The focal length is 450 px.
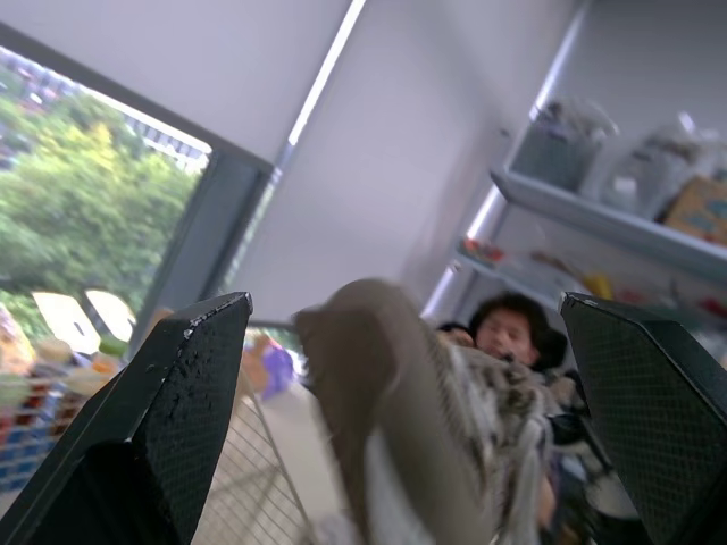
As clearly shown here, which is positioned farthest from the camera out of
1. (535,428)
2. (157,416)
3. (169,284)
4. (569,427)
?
(169,284)

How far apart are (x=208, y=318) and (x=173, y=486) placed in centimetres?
2.8

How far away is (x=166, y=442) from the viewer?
65mm

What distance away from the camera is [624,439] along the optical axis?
81mm

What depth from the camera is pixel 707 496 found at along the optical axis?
2.49 inches

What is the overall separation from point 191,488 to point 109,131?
956 millimetres

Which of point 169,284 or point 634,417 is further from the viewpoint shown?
point 169,284

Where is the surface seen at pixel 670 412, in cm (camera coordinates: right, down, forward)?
(4.6, 2.0, 6.7)

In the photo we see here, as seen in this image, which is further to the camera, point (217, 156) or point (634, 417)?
point (217, 156)

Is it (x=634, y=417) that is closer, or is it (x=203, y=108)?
(x=634, y=417)

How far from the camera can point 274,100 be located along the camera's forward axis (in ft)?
3.436

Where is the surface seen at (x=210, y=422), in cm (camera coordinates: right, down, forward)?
(-2.8, 2.6, 8.0)

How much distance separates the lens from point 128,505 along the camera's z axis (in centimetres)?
6.1

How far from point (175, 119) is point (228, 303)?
939mm

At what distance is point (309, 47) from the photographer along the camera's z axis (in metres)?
1.055

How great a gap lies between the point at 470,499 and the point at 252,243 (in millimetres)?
985

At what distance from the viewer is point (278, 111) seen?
3.501 feet

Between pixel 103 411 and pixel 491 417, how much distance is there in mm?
201

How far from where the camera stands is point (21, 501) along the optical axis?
55 millimetres

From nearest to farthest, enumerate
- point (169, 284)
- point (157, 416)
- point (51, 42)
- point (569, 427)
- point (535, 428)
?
1. point (157, 416)
2. point (535, 428)
3. point (569, 427)
4. point (51, 42)
5. point (169, 284)

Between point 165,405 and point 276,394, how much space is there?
28.47 inches

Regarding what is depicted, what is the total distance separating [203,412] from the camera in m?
0.077

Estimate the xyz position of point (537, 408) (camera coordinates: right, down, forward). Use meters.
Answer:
(0.091, 0.070, 0.237)
